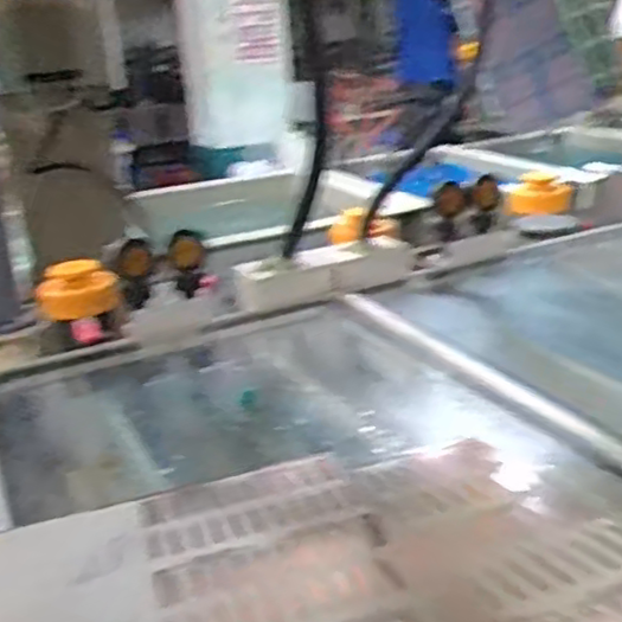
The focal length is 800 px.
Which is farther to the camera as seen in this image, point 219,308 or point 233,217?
point 233,217

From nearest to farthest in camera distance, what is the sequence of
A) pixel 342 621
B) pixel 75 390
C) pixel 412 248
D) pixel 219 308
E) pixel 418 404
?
pixel 342 621, pixel 418 404, pixel 75 390, pixel 219 308, pixel 412 248

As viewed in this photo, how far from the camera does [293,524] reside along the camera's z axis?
71.9 centimetres

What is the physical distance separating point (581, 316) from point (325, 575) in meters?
0.91

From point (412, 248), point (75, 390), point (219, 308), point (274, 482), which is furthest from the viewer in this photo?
point (412, 248)

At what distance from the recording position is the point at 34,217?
6.796 feet

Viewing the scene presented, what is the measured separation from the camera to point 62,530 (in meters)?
0.78

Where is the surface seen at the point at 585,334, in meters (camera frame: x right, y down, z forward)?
(0.461, 0.040, 1.331)

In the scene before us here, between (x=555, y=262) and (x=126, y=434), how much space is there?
3.110 feet

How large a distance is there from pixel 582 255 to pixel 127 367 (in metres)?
1.05

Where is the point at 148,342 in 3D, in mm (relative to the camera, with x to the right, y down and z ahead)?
(-260, 51, 1280)

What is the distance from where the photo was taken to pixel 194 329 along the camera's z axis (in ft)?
4.20

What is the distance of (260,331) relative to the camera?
1366 millimetres

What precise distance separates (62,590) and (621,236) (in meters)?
1.53

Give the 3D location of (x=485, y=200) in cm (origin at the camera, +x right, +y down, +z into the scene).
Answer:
(35.4, -22.4, 162.6)

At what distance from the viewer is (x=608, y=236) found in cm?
179.9

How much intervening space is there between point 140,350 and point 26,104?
1.28 m

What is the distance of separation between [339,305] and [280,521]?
76.0 cm

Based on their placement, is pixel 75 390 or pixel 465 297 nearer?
pixel 75 390

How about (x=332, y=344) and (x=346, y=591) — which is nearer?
(x=346, y=591)

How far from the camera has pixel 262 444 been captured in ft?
3.37

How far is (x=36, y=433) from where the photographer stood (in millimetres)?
1131

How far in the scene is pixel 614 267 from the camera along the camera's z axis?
1.78 m
